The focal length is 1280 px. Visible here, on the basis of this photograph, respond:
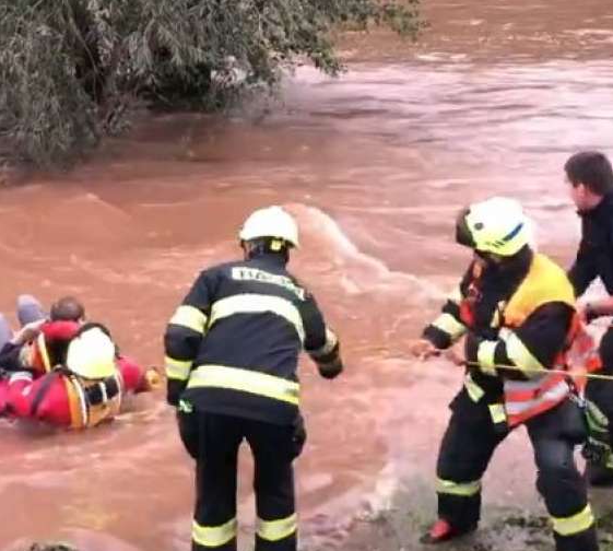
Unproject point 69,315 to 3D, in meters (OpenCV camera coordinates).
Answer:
(-1.43, 0.24, 7.73)

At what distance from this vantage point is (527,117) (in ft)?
58.6

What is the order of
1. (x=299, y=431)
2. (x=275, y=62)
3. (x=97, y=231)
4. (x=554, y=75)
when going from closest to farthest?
(x=299, y=431), (x=97, y=231), (x=275, y=62), (x=554, y=75)

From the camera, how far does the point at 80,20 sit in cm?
1438

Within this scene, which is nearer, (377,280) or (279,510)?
(279,510)

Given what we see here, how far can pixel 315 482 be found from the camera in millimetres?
6830

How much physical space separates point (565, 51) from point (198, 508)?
2138 centimetres

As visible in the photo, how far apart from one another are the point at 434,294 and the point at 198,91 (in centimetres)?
810

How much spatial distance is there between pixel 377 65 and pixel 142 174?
9.89 m

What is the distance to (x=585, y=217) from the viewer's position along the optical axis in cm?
601

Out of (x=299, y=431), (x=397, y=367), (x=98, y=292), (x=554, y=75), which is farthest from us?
(x=554, y=75)

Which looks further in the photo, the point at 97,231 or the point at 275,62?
the point at 275,62

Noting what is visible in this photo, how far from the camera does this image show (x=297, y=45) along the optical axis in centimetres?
1536

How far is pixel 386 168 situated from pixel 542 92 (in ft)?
19.4

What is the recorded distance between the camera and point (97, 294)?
1040 cm

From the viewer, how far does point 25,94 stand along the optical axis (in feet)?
45.9

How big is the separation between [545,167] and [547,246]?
323 cm

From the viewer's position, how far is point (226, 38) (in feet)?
47.3

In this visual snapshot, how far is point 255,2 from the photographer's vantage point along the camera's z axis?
14.2 metres

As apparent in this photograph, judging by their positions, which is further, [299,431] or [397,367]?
[397,367]

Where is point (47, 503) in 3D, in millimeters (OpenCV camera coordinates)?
(-1339, 1178, 6617)

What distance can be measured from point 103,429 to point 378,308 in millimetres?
3013

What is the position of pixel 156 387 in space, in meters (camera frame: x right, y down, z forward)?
(-0.96, 0.72, 8.18)
